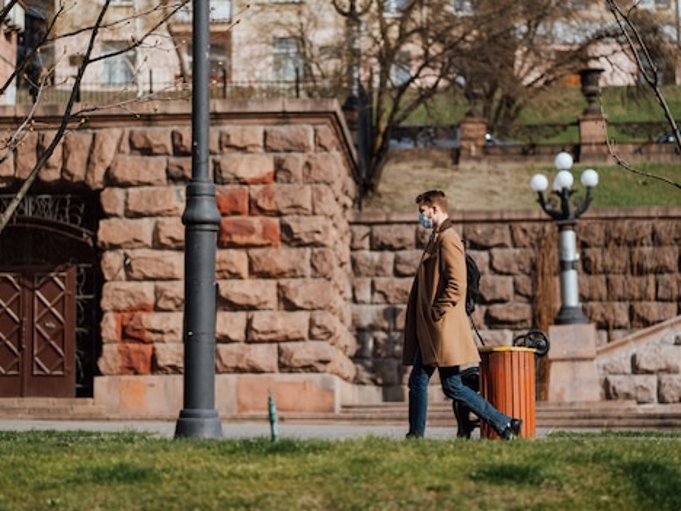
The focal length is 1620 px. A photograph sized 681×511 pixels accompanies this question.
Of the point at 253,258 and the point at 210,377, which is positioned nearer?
the point at 210,377

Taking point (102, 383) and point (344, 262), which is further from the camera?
point (344, 262)

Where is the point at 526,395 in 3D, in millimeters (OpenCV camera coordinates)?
(1554, 1170, 13551)

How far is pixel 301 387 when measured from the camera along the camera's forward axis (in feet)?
72.3

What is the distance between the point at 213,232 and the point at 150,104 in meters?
9.71

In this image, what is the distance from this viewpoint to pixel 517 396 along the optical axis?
531 inches

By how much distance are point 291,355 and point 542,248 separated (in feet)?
22.9

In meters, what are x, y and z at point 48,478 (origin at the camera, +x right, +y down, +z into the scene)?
(-1.90, 1.45, 10.51)

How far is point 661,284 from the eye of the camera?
27631mm

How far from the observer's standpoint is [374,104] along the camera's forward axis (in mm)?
36187

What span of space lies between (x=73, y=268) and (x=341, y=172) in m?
4.43

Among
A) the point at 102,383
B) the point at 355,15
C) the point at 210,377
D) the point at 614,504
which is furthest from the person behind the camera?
the point at 355,15

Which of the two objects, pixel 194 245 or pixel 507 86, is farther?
pixel 507 86

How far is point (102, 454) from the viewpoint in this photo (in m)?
11.3

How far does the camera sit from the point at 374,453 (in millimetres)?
10928

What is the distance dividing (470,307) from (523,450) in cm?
308

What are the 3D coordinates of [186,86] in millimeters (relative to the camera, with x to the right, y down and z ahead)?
(-1825, -2007, 19200)

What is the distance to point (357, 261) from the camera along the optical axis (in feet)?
90.5

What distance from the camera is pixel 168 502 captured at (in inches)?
387

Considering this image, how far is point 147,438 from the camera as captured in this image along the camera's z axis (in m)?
13.4

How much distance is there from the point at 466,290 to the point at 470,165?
25.1m

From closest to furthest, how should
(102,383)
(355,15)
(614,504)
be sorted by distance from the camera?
(614,504), (102,383), (355,15)

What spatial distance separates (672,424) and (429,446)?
30.7 feet
